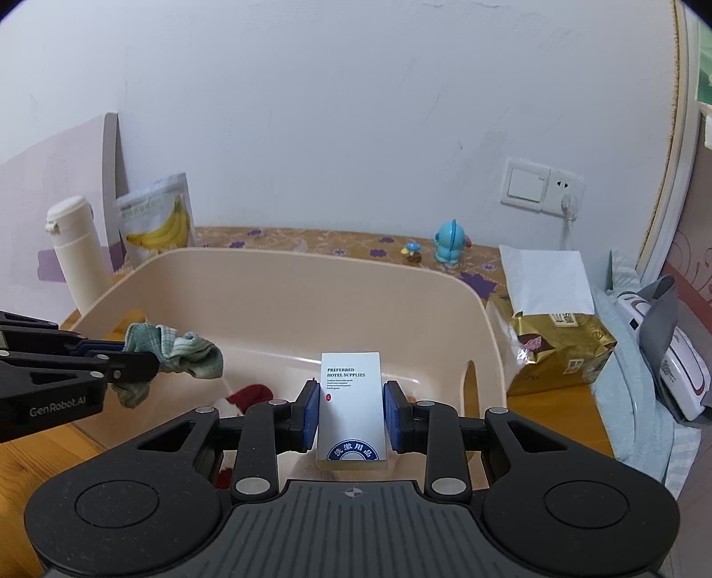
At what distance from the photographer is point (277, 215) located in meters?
0.61

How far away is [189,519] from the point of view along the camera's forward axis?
0.04 metres

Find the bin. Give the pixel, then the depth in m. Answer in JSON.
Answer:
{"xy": [276, 285], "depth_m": 0.295}

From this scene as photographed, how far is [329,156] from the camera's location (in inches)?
21.17

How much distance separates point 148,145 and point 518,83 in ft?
2.35

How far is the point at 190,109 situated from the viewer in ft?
1.60

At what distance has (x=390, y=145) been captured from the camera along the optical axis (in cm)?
51.5

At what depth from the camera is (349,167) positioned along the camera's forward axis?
0.55 m

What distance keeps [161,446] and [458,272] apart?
0.49 meters

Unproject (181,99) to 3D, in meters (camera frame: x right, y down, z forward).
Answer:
(-0.328, -0.408, 0.475)

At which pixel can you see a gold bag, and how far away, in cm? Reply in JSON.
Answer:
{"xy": [556, 347], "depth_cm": 27.1}

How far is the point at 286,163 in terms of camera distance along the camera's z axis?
0.55 m

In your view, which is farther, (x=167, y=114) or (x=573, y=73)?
(x=167, y=114)

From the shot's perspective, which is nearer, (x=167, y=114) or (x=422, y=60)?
(x=422, y=60)

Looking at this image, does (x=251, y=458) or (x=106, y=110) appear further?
(x=106, y=110)

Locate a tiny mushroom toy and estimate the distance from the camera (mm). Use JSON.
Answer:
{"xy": [412, 251], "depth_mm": 515}

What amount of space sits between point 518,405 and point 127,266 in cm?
64.0

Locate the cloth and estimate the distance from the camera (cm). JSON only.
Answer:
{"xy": [187, 351], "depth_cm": 19.1}

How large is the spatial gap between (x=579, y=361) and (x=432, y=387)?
156mm

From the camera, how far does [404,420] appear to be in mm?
98

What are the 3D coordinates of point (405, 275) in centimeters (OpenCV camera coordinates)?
(4.2, -3.1, 26.7)
